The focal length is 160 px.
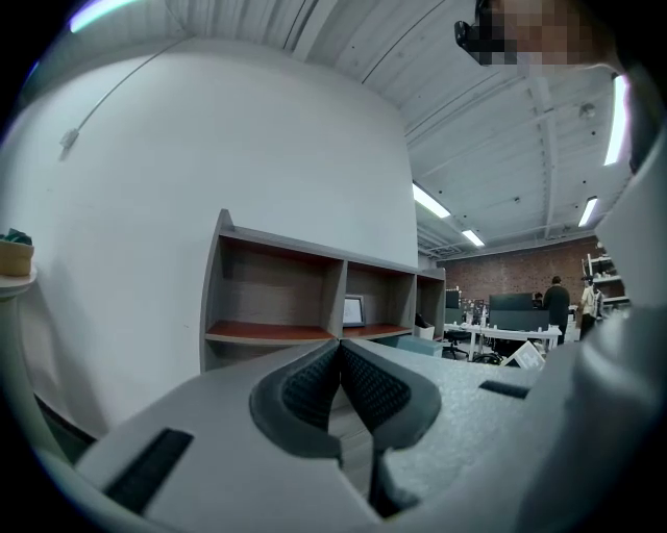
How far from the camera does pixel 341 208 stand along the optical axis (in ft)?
1.92

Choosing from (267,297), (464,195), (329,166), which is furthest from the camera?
(464,195)

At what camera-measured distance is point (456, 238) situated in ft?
11.78

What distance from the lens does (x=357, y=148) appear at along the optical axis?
67.7 cm

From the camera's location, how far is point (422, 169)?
5.766ft

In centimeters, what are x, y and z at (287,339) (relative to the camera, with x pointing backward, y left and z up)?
(-32.0, 10.5, -16.7)

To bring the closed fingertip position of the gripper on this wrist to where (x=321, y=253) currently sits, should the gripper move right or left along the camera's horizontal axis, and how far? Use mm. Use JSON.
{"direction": "left", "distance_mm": 41}

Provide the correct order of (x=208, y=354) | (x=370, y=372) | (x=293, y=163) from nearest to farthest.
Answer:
(x=370, y=372), (x=208, y=354), (x=293, y=163)

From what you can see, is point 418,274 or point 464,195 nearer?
point 418,274

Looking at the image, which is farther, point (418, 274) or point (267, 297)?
point (418, 274)

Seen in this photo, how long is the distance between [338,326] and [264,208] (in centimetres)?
40.4

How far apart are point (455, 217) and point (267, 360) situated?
3812mm

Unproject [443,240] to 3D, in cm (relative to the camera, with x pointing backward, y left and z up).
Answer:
(-372.3, -292.3, 63.4)

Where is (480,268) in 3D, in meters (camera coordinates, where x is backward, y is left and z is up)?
(-3.688, -4.349, -0.107)

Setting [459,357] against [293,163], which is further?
[459,357]

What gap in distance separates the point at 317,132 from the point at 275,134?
195mm

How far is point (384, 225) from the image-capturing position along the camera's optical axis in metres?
0.69

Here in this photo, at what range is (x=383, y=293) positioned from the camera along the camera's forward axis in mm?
628

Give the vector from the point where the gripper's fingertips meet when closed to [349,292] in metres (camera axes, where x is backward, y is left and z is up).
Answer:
(-0.443, -0.045, -0.045)

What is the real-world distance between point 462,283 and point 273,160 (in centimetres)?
561.3

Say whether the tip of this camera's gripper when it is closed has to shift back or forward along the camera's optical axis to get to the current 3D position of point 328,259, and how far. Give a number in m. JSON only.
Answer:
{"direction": "forward", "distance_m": 0.306}

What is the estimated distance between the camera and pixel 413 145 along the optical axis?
1426mm

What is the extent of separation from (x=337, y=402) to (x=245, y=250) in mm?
619

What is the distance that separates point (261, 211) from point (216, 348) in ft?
1.33

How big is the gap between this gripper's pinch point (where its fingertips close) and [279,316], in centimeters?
37.4

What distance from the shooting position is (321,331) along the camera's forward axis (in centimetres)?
41.9

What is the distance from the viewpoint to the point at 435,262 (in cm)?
495.4
